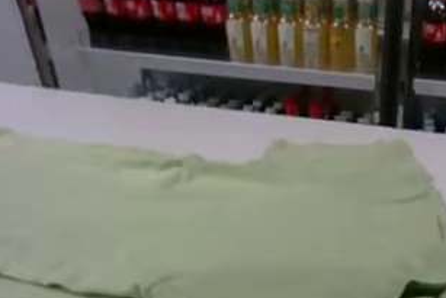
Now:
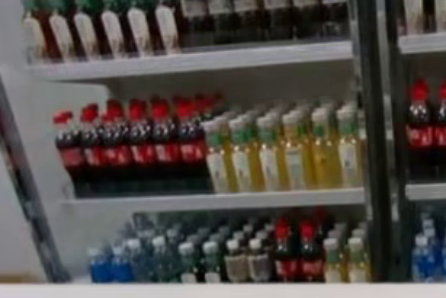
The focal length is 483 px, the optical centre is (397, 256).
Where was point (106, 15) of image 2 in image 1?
out of view
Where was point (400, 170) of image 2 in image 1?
[411, 64]
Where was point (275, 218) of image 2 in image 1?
[284, 97]
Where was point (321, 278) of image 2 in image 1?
hidden
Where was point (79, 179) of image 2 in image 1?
[95, 27]
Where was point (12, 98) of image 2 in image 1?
out of view
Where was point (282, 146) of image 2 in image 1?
[301, 22]
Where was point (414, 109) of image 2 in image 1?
[433, 4]
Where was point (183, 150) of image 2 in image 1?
[203, 11]
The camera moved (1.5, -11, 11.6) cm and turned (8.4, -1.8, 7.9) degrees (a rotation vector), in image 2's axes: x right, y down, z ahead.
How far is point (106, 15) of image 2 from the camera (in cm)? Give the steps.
Match in image 1: out of view, so can't triangulate
Depth by eye ≈ 120.7 cm
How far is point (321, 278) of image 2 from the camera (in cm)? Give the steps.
Match in image 1: hidden, so can't triangulate
Depth by eye ≈ 138.6 cm
